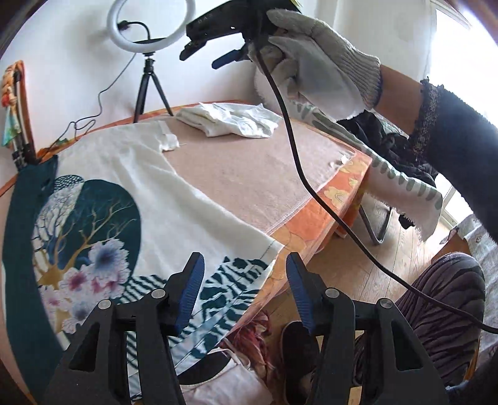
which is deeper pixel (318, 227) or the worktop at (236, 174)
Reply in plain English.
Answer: My answer is the worktop at (236, 174).
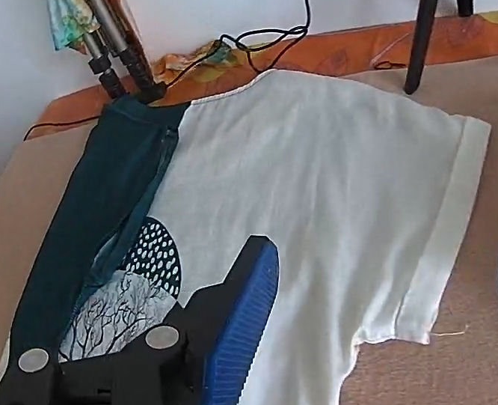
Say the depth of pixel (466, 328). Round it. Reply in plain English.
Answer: About 26 centimeters.
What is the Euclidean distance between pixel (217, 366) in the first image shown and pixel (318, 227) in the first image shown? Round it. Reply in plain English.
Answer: Looks like 39 centimeters.
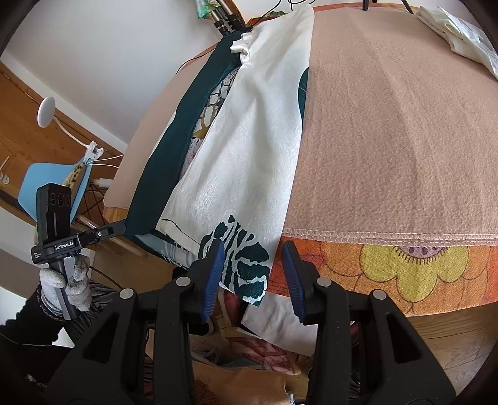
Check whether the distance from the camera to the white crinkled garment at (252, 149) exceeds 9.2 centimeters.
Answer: yes
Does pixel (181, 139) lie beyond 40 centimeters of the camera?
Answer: no
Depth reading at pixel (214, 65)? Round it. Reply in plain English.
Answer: Estimated at 33 centimeters.
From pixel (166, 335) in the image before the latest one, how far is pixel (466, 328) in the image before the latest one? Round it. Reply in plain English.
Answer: My estimate is 24 centimeters.
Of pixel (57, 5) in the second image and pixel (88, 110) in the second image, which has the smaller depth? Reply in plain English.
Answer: That would be pixel (57, 5) in the second image.
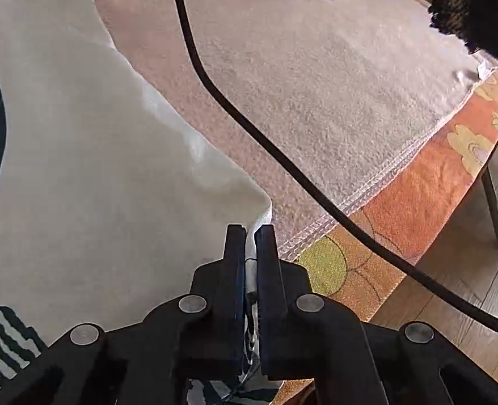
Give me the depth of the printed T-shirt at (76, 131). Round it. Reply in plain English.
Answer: Approximately 15 centimeters.
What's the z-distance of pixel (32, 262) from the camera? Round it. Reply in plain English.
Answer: Pixel (32, 262) sits about 11 centimeters away.
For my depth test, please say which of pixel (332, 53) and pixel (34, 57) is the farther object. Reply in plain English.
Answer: It's pixel (332, 53).
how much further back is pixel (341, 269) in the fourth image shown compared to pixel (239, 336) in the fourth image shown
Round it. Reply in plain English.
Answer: Just about 7 centimeters.
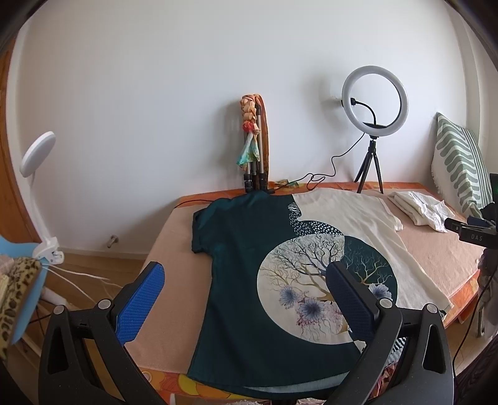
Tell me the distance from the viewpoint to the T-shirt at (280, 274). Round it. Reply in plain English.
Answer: Looks like 34 centimeters.
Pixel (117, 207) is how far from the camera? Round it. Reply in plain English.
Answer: Roughly 74 centimeters.
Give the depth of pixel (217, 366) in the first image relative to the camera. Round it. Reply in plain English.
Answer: I'd estimate 33 centimeters.
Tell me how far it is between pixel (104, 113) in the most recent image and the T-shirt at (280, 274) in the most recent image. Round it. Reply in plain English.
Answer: I get 81 centimeters.
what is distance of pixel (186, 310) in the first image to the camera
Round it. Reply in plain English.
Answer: I'd say 7 centimeters.
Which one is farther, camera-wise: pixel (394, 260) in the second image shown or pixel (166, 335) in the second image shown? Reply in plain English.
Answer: Probably pixel (394, 260) in the second image shown.
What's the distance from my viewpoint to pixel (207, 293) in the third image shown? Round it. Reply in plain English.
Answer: About 8 centimeters.
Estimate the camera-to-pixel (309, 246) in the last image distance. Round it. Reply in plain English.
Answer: It's roughly 40 centimeters from the lens.
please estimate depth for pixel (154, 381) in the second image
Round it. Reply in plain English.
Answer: 8 centimeters or so.
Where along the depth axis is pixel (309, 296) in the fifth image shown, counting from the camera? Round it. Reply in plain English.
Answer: About 29 centimeters from the camera.
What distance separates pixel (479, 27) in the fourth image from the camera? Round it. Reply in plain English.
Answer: That's 13 centimeters.
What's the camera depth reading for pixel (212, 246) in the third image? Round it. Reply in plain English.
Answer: 11 centimeters or so.
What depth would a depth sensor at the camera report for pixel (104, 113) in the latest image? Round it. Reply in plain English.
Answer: Somewhere near 53 centimeters.
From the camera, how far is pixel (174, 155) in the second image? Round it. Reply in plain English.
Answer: Estimated at 49 centimeters.
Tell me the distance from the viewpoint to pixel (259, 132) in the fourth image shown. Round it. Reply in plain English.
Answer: It's roughly 18 centimeters from the lens.
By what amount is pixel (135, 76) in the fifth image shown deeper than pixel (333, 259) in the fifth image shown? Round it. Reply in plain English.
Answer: 12 centimeters.
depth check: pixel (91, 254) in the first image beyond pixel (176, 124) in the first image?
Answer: no
